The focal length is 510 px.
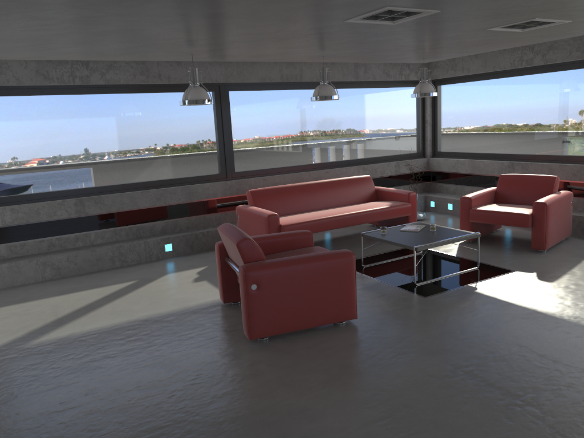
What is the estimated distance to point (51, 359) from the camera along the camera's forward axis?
4.21 metres

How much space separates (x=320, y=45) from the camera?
5.63m

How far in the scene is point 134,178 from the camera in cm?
734

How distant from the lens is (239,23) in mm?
4141

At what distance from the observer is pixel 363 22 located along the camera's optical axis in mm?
4393

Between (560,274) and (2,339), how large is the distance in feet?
18.9

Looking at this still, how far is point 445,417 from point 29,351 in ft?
11.3

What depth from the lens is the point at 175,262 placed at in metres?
7.00

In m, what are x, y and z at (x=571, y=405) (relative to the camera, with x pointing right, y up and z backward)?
(1.74, -1.16, -3.14)

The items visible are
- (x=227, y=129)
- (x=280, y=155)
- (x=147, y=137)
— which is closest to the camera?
(x=147, y=137)

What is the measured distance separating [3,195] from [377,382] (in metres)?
5.46

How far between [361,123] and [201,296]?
5039 mm

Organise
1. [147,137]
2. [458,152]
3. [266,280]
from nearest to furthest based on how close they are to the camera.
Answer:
1. [266,280]
2. [147,137]
3. [458,152]

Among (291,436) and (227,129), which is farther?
(227,129)

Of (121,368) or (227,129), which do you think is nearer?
(121,368)

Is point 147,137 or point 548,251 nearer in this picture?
point 548,251

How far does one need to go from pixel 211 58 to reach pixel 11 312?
12.0 feet

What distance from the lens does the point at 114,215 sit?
281 inches

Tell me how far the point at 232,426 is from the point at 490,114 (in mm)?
7528

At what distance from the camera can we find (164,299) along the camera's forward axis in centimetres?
551

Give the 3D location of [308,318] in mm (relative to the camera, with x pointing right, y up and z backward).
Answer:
(146, -864, -4390)

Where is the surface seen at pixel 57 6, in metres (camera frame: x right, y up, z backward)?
(-1.52, 1.37, -3.27)

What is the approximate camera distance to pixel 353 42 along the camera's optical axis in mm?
5566
